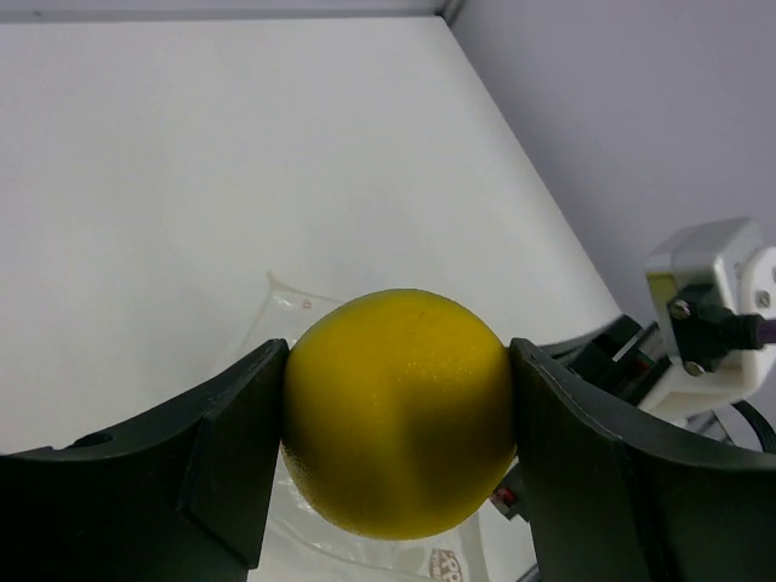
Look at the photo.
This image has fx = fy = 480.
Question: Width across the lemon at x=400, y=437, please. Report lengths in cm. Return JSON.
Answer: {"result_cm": 6.1}

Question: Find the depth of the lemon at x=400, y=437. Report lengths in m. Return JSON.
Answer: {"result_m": 0.118}

